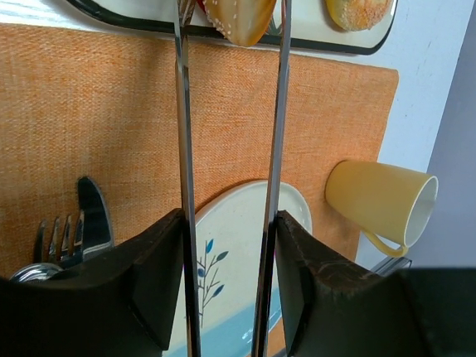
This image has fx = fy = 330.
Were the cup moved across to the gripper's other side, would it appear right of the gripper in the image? no
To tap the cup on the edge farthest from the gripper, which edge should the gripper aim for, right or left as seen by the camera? right
